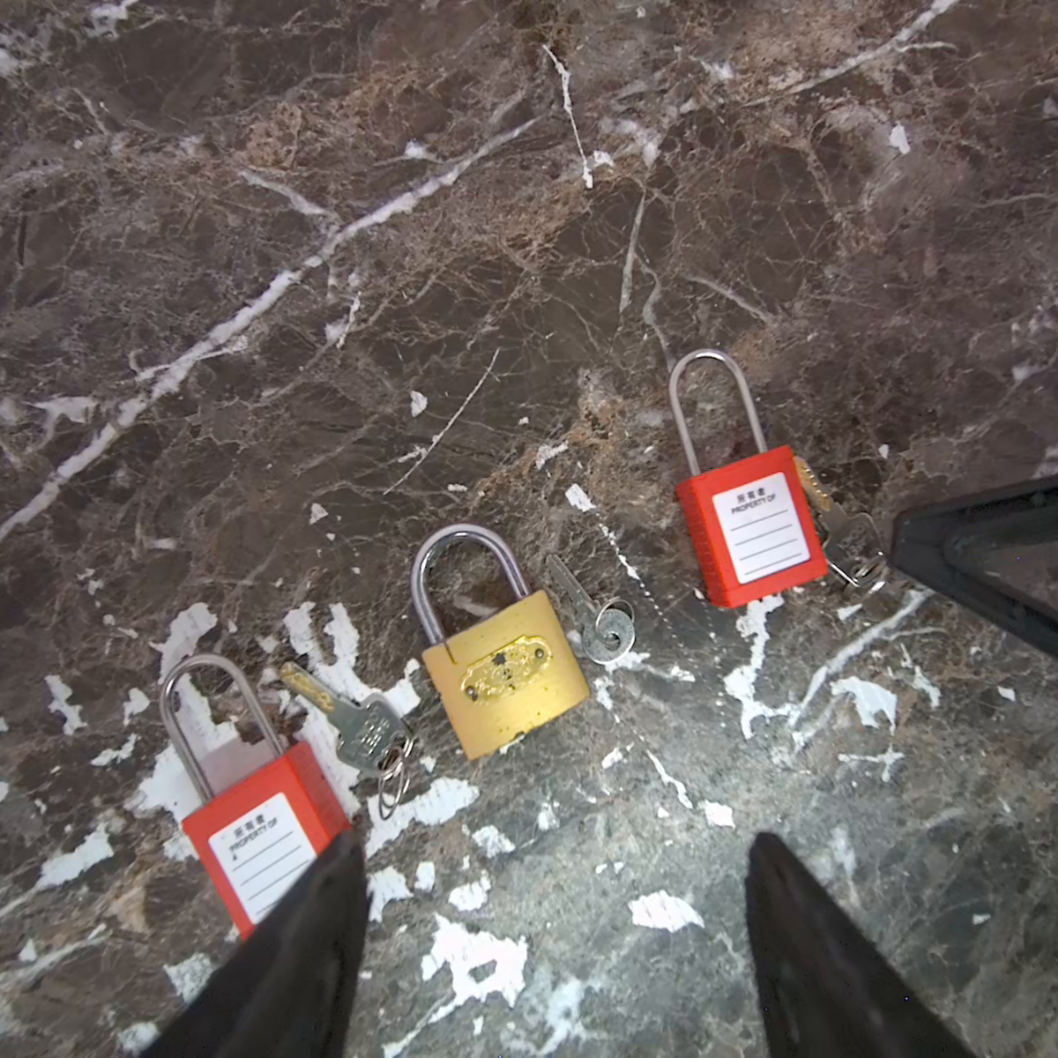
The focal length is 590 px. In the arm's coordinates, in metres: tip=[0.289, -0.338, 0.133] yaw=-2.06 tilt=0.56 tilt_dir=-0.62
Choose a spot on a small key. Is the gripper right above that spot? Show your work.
Small key: at (592, 614)
Going straight down, the gripper lands at: (519, 718)
Error right in the picture ≈ 0.028 m
Error up in the picture ≈ 0.032 m
Picture right, in the arm's axes = (cos(yaw), sin(yaw)) = (cos(-2.06), sin(-2.06)) = (-0.470, -0.883)
Picture up, in the arm's axes = (-sin(yaw), cos(yaw)) = (0.883, -0.470)
Move = error right * picture right + error up * picture up = 0.028 * (-0.470, -0.883) + 0.032 * (0.883, -0.470) = (0.015, -0.040) m
Target = tip + move = (0.289, -0.338) + (0.015, -0.040) = (0.304, -0.378) m
Distance to move = sqrt(0.015^2 + (-0.040)^2) = 0.043 m
Lined up (within 0.02 m)? 0.043 >= 0.02, so no
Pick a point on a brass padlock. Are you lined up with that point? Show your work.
Brass padlock: at (506, 677)
Going straight down, the gripper lands at: (519, 718)
Error right in the picture ≈ -0.005 m
Error up in the picture ≈ 0.013 m
Picture right, in the arm's axes = (cos(yaw), sin(yaw)) = (cos(-2.06), sin(-2.06)) = (-0.470, -0.883)
Picture up, in the arm's axes = (-sin(yaw), cos(yaw)) = (0.883, -0.470)
Move = error right * picture right + error up * picture up = -0.005 * (-0.470, -0.883) + 0.013 * (0.883, -0.470) = (0.014, -0.002) m
Target = tip + move = (0.289, -0.338) + (0.014, -0.002) = (0.303, -0.340) m
Distance to move = sqrt(0.014^2 + (-0.002)^2) = 0.014 m
Lined up (within 0.02 m)? 0.014 < 0.02, so yes
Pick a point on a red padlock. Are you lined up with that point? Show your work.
Red padlock: at (264, 852)
Going straight down, the gripper lands at: (519, 718)
Error right in the picture ≈ -0.081 m
Error up in the picture ≈ -0.037 m
Picture right, in the arm's axes = (cos(yaw), sin(yaw)) = (cos(-2.06), sin(-2.06)) = (-0.470, -0.883)
Picture up, in the arm's axes = (-sin(yaw), cos(yaw)) = (0.883, -0.470)
Move = error right * picture right + error up * picture up = -0.081 * (-0.470, -0.883) + (-0.037) * (0.883, -0.470) = (0.005, 0.089) m
Target = tip + move = (0.289, -0.338) + (0.005, 0.089) = (0.294, -0.249) m
Distance to move = sqrt(0.005^2 + 0.089^2) = 0.089 m
Lined up (within 0.02 m)? 0.089 >= 0.02, so no
